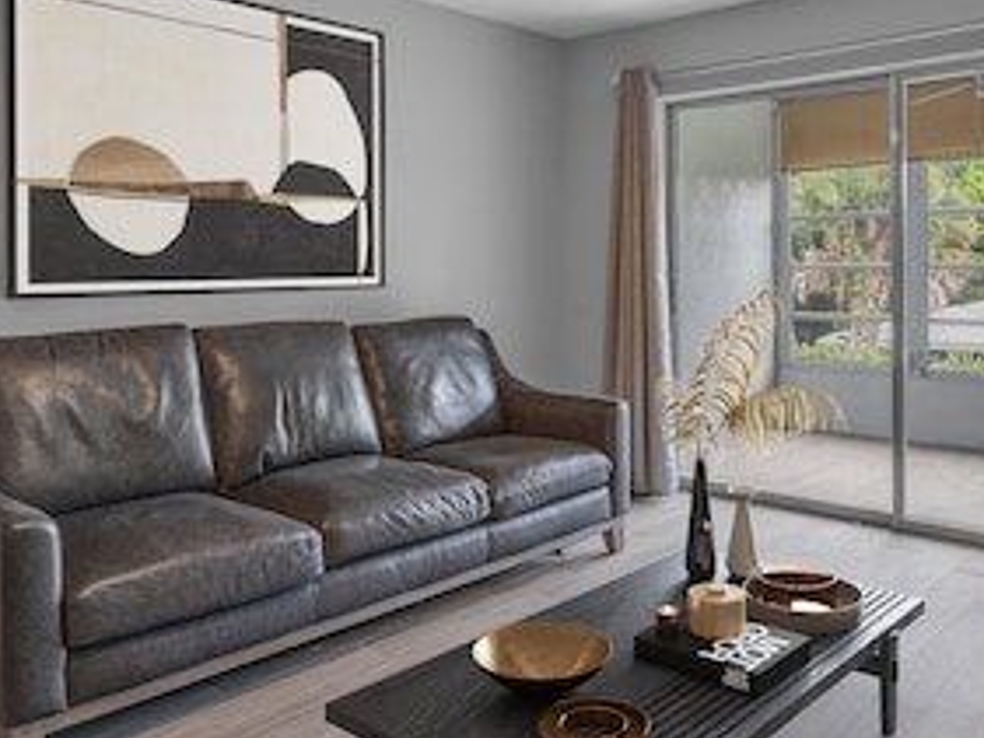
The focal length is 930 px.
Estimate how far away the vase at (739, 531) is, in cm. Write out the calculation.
Edges: (739, 490), (739, 584)
Actual size ≈ 24.5 cm
Size in pixels = 584 − 490 = 94 px
Depth = focal length × actual size ÷ size in pixels = 930 × 24.5 ÷ 94 = 242.4 cm
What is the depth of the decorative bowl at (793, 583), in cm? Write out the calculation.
Edges: (747, 584), (840, 584)
Actual size ≈ 23.5 cm
Size in pixels = 840 − 747 = 93 px
Depth = focal length × actual size ÷ size in pixels = 930 × 23.5 ÷ 93 = 235.0 cm
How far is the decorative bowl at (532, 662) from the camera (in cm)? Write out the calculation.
Edges: (470, 657), (610, 657)
Actual size ≈ 30.7 cm
Size in pixels = 610 − 470 = 140 px
Depth = focal length × actual size ÷ size in pixels = 930 × 30.7 ÷ 140 = 203.9 cm
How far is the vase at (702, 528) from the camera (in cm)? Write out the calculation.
Edges: (701, 457), (700, 584)
Actual size ≈ 33.0 cm
Size in pixels = √((701 − 700)² + (584 − 457)²) = 127 px
Depth = focal length × actual size ÷ size in pixels = 930 × 33.0 ÷ 127 = 241.7 cm
